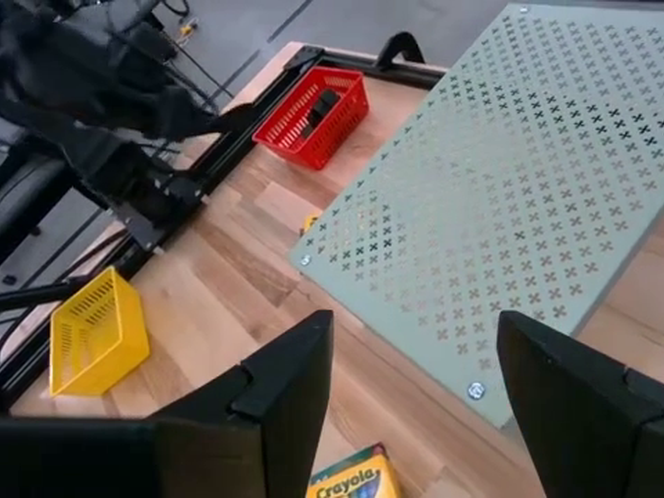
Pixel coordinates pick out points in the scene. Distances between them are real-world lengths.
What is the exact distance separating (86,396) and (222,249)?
250 mm

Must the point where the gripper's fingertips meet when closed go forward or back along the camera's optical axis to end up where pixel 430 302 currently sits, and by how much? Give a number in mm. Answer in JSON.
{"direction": "forward", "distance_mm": 175}

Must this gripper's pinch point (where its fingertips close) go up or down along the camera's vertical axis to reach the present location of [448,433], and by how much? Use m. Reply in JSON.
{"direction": "down", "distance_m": 0.135}

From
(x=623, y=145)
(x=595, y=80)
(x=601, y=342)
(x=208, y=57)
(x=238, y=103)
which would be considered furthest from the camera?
(x=208, y=57)

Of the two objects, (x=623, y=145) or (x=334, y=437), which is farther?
(x=334, y=437)

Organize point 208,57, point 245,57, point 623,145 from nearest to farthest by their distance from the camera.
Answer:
point 623,145 → point 245,57 → point 208,57

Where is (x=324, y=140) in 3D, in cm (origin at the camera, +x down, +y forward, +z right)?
(-14.8, 61.8, -0.9)

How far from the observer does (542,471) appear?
8.1cm

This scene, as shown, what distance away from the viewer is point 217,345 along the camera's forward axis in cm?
55.7

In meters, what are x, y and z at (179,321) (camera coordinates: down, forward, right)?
(0.097, 0.619, -0.201)

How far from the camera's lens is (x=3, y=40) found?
407 millimetres

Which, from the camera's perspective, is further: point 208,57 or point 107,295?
point 208,57

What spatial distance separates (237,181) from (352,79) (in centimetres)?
24.2

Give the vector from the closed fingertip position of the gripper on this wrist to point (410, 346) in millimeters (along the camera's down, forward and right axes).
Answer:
(41, 166, 28)

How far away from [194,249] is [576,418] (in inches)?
26.35

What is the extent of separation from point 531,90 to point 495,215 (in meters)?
0.119

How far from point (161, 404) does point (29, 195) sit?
2.145 ft

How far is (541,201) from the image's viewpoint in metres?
0.281

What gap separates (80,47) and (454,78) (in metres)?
0.327

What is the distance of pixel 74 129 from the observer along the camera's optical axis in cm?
62.3

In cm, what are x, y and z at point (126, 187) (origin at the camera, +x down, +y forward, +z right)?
(-8.8, 67.8, -29.4)

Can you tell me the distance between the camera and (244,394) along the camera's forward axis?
0.214ft

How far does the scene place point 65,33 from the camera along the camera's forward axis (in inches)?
15.89

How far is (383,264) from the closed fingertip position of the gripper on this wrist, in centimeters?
21.2

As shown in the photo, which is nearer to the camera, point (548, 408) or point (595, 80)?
point (548, 408)

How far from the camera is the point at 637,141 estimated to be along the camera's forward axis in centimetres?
26.8

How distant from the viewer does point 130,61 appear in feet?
1.468
